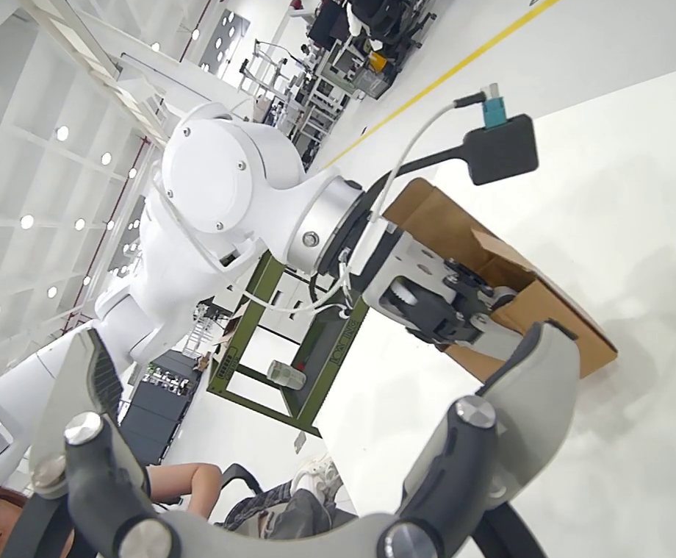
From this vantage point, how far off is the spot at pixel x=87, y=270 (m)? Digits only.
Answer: 5.58
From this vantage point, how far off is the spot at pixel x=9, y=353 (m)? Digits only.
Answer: 4.49
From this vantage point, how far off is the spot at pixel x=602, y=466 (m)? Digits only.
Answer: 0.26
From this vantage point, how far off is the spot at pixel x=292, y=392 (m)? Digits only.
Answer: 1.26
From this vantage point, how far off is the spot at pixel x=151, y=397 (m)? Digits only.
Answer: 3.73
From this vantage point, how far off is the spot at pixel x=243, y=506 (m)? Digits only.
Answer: 0.84
